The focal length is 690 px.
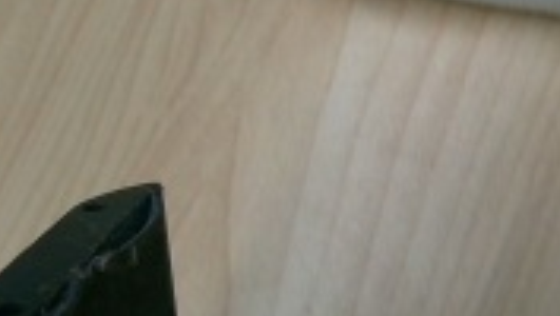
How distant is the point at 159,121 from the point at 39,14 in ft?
0.221

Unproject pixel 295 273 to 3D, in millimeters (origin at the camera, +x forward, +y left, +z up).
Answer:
(157, -4, -27)

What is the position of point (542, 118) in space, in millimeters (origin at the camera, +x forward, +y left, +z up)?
(146, -57, 9)

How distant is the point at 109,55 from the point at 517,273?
5.29 inches

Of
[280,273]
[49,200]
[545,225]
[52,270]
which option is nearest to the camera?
[52,270]

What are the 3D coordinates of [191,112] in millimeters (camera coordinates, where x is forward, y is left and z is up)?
(190, 23, 12)

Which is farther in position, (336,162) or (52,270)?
(336,162)

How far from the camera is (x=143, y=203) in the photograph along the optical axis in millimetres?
97

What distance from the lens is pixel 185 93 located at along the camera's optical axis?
0.193 m

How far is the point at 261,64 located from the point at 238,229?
1.77 inches

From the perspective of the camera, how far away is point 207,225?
0.568ft

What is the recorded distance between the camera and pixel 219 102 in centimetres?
18.7

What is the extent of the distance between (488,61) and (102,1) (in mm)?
122

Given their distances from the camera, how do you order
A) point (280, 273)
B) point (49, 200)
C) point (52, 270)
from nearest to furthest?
1. point (52, 270)
2. point (280, 273)
3. point (49, 200)

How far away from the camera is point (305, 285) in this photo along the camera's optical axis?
15.5 cm

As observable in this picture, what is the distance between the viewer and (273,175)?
0.171m

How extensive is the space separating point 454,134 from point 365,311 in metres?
0.045

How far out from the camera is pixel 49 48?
22.4 centimetres

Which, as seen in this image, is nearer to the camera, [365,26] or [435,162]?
[435,162]

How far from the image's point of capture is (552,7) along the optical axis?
0.149m

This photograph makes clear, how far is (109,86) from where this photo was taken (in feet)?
0.678

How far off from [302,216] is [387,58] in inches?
1.73

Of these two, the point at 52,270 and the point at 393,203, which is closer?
the point at 52,270
